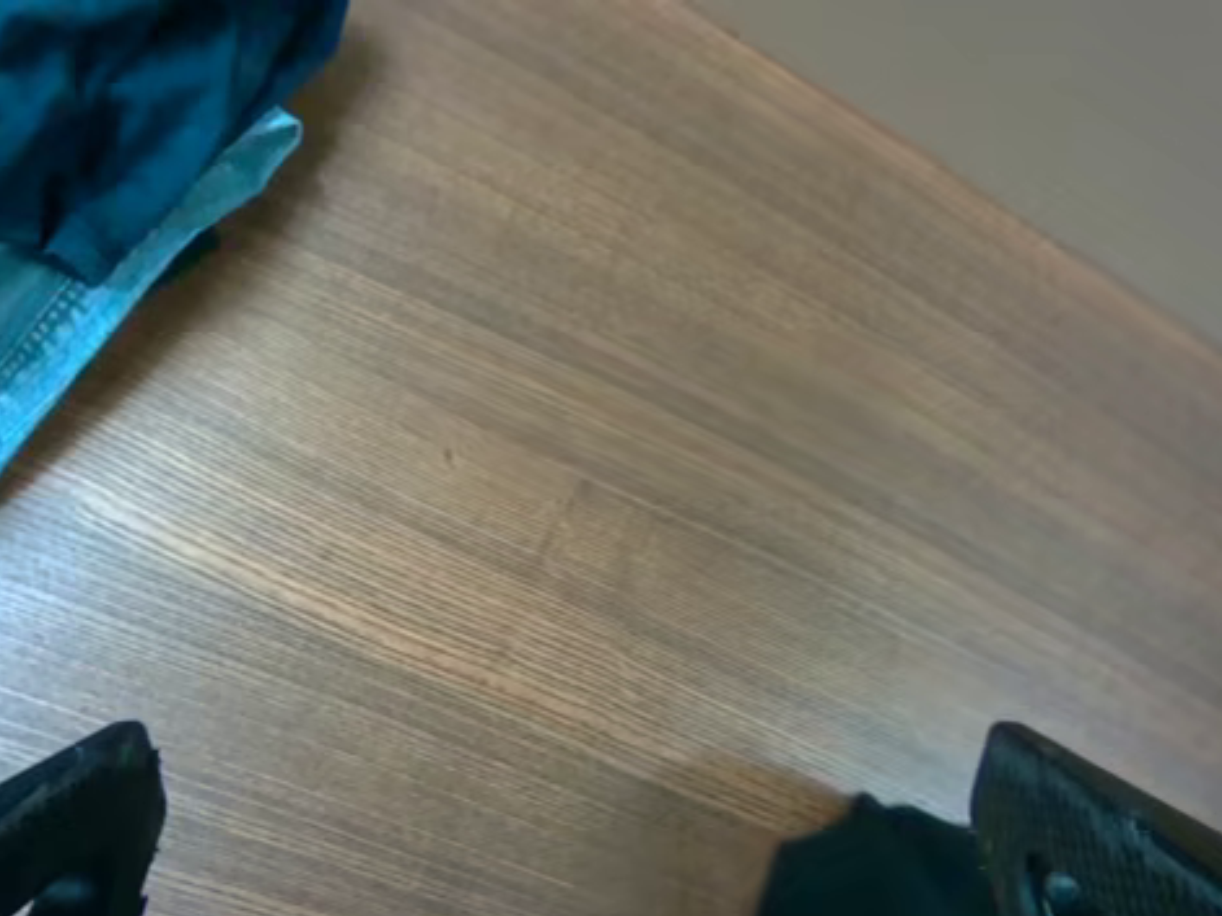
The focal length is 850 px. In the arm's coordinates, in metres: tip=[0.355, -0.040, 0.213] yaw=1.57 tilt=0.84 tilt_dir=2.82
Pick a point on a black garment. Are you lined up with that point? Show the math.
Black garment: at (875, 878)
Where the gripper would land if it went straight down: (352, 758)
Gap right in the picture: about 0.212 m
Gap up in the picture: about -0.045 m
Picture right, in the arm's axes = (cos(yaw), sin(yaw)) = (cos(1.57), sin(1.57)) = (0.001, 1.000)
Picture up, in the arm's axes = (-sin(yaw), cos(yaw)) = (-1.000, 0.001)
Move = gap right * picture right + gap up * picture up = 0.212 * (0.001, 1.000) + (-0.045) * (-1.000, 0.001) = (0.045, 0.212) m
New position = tip + move = (0.355, -0.040) + (0.045, 0.212) = (0.400, 0.172) m
Length of the move = sqrt(0.045^2 + 0.212^2) = 0.217 m
Lined up (within 0.02 m)? 0.217 >= 0.02, so no
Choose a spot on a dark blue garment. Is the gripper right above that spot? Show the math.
Dark blue garment: at (16, 120)
Where the gripper would land if it went straight down: (352, 758)
Gap right in the picture: about -0.116 m
Gap up in the picture: about 0.165 m
Picture right, in the arm's axes = (cos(yaw), sin(yaw)) = (cos(1.57), sin(1.57)) = (0.001, 1.000)
Picture up, in the arm's axes = (-sin(yaw), cos(yaw)) = (-1.000, 0.001)
Move = gap right * picture right + gap up * picture up = -0.116 * (0.001, 1.000) + 0.165 * (-1.000, 0.001) = (-0.165, -0.116) m
New position = tip + move = (0.355, -0.040) + (-0.165, -0.116) = (0.190, -0.156) m
Length of the move = sqrt((-0.165)^2 + (-0.116)^2) = 0.202 m
Lined up (within 0.02 m)? 0.202 >= 0.02, so no
